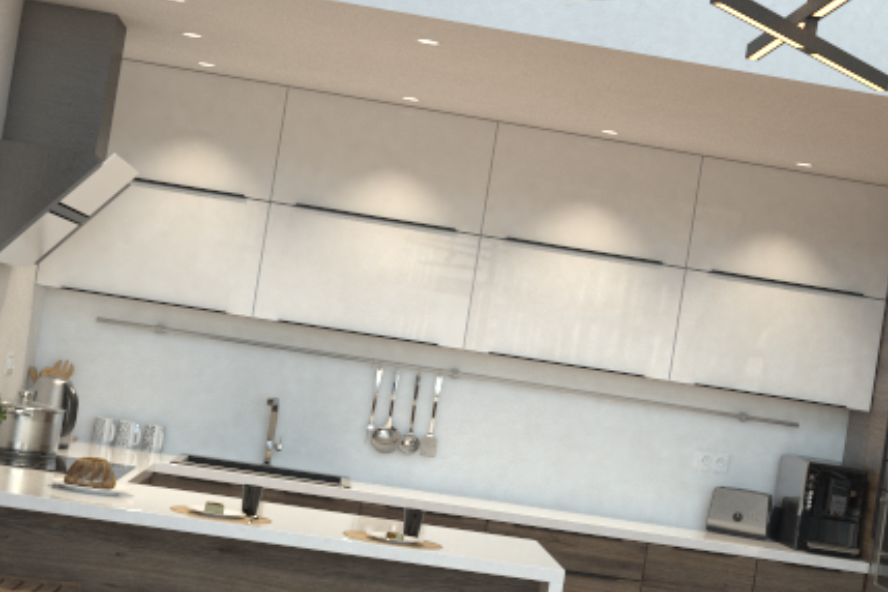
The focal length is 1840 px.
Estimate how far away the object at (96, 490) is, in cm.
563.5
